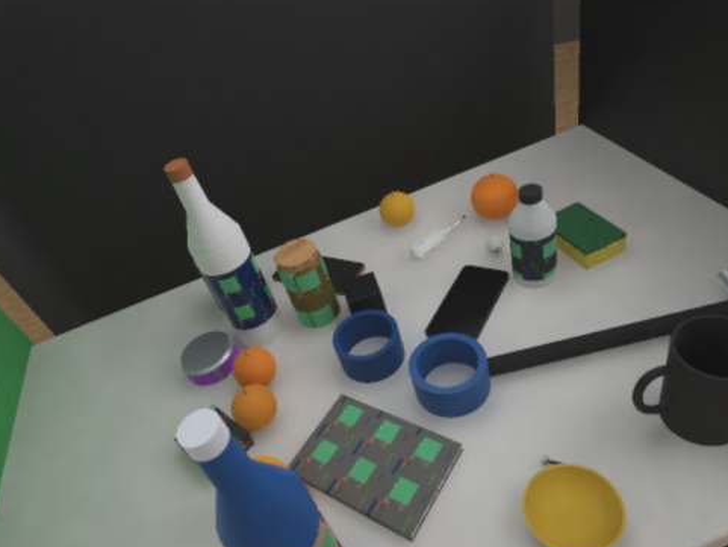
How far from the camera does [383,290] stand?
87.4cm

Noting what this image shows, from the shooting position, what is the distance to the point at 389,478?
0.614m

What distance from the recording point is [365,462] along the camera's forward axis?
636mm

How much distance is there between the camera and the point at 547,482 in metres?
0.569

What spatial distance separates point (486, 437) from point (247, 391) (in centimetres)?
30.4

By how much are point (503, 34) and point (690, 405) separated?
79.5cm

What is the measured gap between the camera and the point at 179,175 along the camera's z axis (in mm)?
679

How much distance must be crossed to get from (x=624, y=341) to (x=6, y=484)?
0.852m

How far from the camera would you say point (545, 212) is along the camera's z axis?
731 mm

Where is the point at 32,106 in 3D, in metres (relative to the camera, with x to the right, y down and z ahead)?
(-0.536, -0.269, 0.894)

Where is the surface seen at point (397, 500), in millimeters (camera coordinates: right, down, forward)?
(36, 247, 591)

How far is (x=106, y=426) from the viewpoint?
796mm

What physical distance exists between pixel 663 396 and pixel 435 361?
0.867 ft

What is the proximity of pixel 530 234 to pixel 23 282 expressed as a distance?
36.76 inches

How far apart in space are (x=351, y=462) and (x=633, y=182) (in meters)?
0.656

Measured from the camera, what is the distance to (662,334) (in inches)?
26.39

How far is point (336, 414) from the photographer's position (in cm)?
69.8

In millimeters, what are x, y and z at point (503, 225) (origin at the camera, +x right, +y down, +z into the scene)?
(232, -80, 924)
